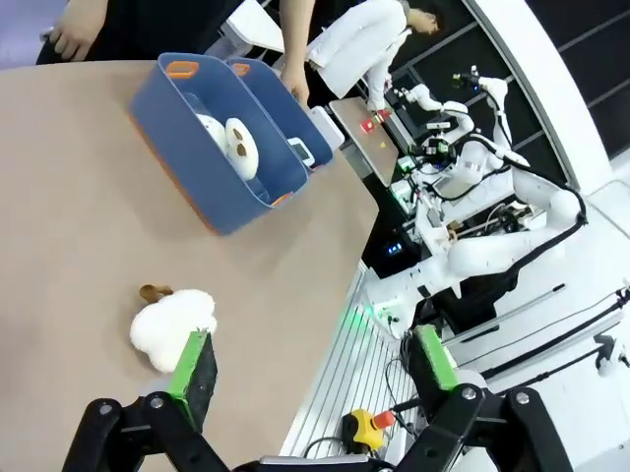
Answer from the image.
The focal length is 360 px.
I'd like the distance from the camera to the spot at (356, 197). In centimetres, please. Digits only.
104.8

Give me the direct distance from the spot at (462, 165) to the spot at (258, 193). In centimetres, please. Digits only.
79.9

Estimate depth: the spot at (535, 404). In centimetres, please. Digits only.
8.4

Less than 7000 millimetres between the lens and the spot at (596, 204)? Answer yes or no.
Yes.

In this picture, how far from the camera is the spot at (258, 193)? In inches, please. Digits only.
24.4

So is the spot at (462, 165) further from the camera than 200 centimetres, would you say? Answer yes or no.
No.

